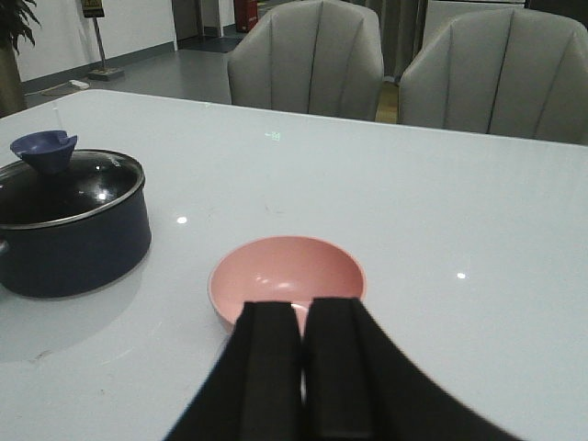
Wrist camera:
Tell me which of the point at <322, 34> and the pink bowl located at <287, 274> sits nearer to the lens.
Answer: the pink bowl located at <287, 274>
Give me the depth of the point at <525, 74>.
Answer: 113.0 cm
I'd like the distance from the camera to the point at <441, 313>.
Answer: 43.0 cm
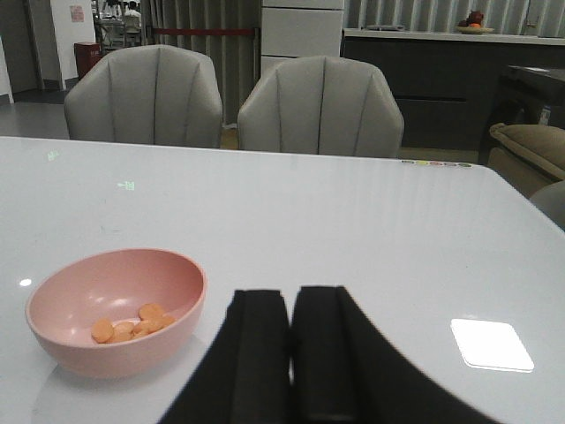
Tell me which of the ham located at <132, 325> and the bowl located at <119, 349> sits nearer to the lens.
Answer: the bowl
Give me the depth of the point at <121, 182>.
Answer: 72.3 cm
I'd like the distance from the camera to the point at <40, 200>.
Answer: 64.5 cm
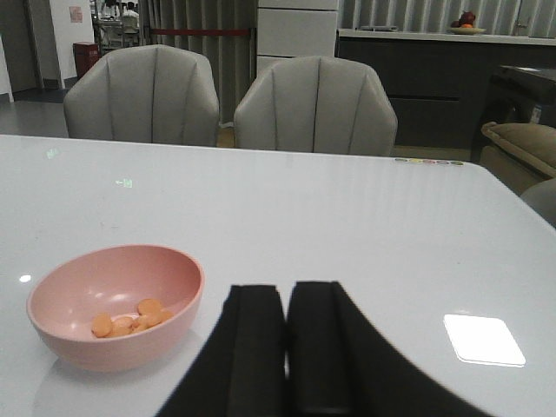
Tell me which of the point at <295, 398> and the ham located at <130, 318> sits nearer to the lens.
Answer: the point at <295, 398>
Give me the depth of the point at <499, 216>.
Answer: 64.7 cm
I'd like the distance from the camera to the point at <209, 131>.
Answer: 126.7 cm
